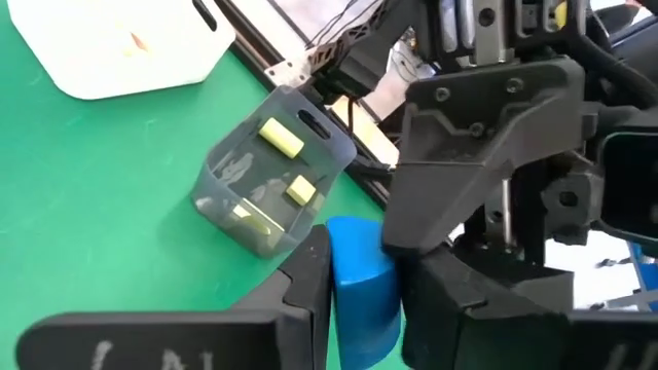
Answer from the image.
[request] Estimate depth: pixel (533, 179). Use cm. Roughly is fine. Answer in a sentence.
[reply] From the viewpoint of this photo, pixel (533, 179) is 13 centimeters away.
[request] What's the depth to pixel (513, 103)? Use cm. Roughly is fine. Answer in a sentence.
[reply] Looking through the camera, pixel (513, 103) is about 10 centimeters away.
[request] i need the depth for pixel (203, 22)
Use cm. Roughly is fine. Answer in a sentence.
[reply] Pixel (203, 22) appears at a camera distance of 43 centimeters.
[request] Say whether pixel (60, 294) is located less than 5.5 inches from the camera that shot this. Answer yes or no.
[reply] No.
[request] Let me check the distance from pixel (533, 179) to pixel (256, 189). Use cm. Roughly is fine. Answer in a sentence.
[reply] A string stretched from pixel (533, 179) to pixel (256, 189) would measure 34 centimeters.
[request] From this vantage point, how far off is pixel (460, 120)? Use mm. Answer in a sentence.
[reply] In camera coordinates, pixel (460, 120) has a depth of 115 millimeters.
